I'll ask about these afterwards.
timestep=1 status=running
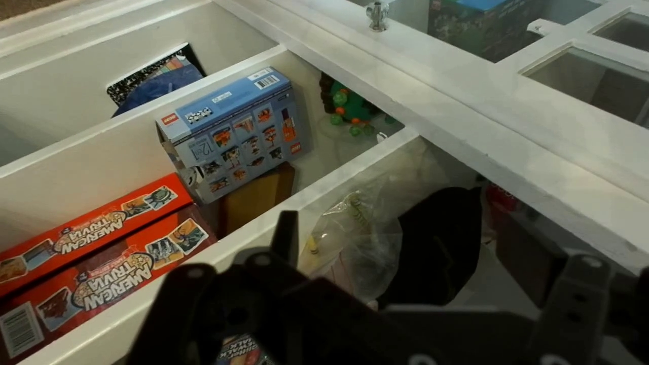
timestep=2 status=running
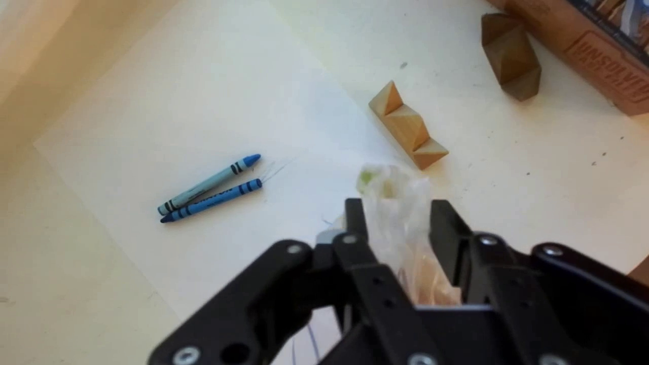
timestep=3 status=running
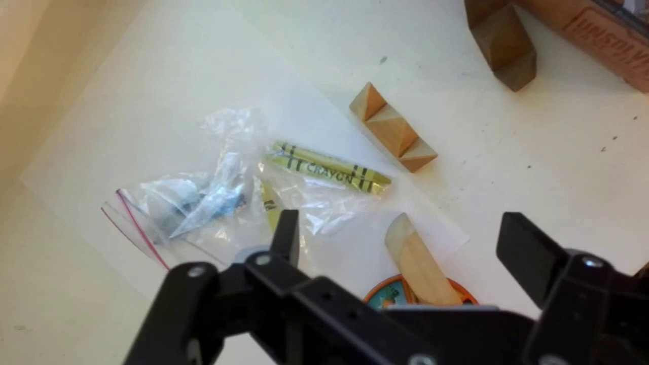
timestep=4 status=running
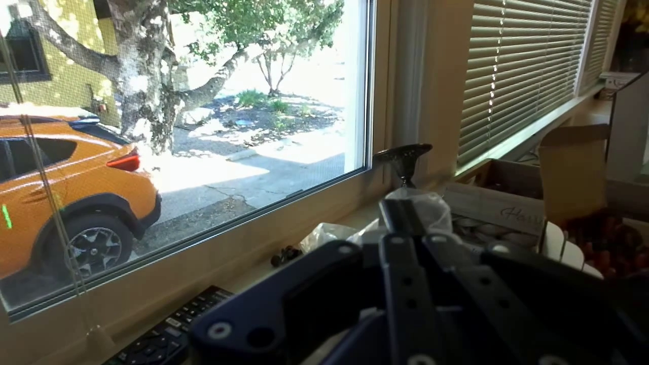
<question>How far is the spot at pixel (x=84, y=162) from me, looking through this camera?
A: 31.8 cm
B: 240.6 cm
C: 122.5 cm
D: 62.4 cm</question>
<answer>A: 31.8 cm</answer>
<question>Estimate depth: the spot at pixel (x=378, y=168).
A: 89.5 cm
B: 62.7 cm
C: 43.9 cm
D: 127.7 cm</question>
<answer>B: 62.7 cm</answer>
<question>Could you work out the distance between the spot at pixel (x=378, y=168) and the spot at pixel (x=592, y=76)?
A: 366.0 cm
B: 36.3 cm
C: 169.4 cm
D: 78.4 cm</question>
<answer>C: 169.4 cm</answer>
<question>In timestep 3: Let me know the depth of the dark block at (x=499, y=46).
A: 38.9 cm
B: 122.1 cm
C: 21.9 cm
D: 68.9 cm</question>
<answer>C: 21.9 cm</answer>
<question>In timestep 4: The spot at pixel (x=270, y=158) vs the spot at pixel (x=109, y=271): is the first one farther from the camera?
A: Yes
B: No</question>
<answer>A: Yes</answer>
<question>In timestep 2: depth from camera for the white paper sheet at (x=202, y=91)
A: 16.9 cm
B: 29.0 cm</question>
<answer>B: 29.0 cm</answer>
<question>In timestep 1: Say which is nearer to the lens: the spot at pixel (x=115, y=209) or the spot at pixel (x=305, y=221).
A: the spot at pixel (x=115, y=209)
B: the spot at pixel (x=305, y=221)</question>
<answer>B: the spot at pixel (x=305, y=221)</answer>
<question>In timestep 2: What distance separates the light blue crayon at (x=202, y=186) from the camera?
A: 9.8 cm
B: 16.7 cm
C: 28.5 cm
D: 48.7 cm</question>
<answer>C: 28.5 cm</answer>
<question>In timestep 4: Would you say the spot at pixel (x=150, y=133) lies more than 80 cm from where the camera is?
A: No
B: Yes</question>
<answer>A: No</answer>
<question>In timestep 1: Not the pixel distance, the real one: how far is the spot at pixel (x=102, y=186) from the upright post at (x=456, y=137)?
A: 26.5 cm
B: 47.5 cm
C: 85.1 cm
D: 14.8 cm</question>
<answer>B: 47.5 cm</answer>
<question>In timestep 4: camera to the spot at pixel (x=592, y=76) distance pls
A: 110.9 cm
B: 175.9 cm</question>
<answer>B: 175.9 cm</answer>
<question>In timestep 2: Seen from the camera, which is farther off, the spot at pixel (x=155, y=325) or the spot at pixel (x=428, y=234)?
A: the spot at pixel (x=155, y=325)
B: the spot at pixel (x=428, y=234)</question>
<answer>A: the spot at pixel (x=155, y=325)</answer>
